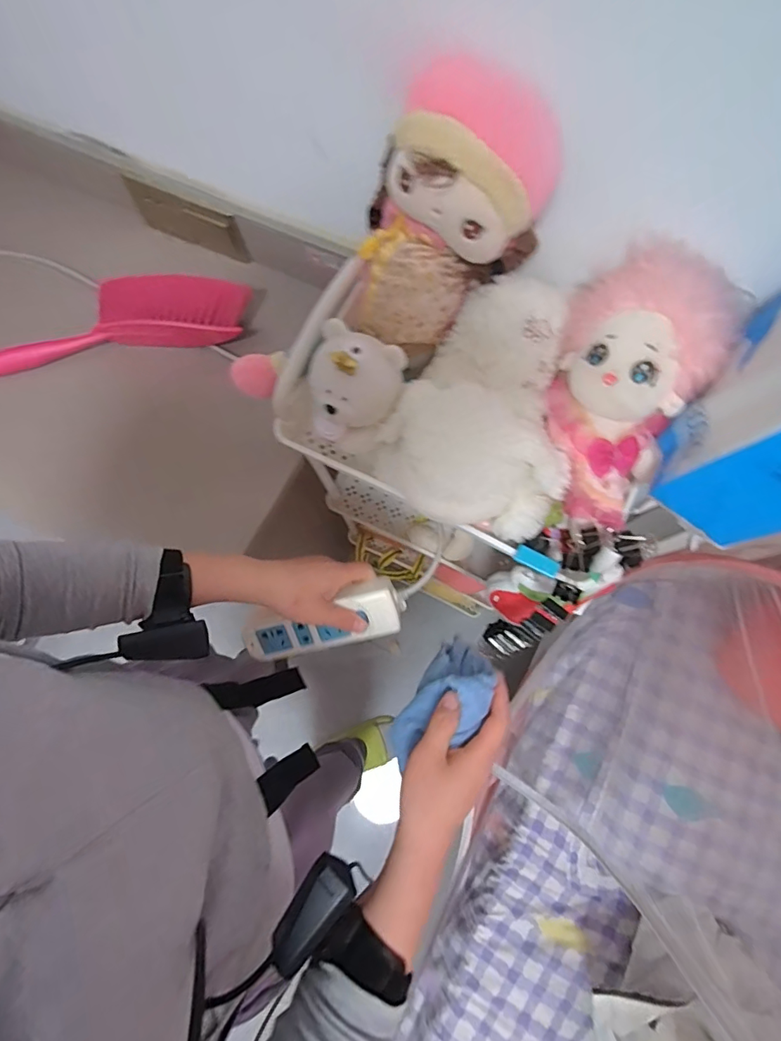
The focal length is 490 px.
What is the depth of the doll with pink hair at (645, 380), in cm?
45.8
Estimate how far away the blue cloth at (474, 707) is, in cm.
42.6
